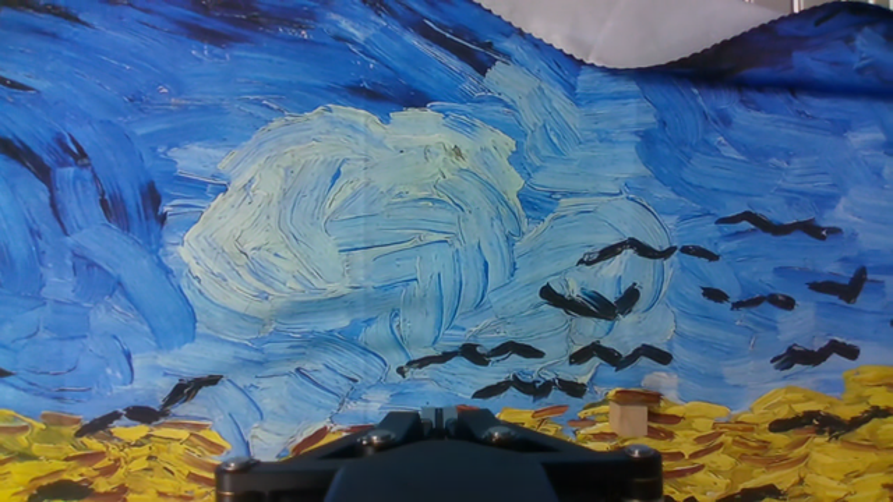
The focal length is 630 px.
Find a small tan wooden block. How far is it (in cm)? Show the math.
Position in the image: (628, 416)
Edge pixels: (608, 419), (646, 421)
Span in the image = sqrt((646 - 608)^2 + (421 - 419)^2) = 38 px
Physical span: about 2.4 cm
Depth = focal length * physical span / span in the image = 630 * 2.4 / 38 = 39.8 cm
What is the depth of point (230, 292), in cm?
40.9
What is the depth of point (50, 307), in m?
0.39
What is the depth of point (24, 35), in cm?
39.8
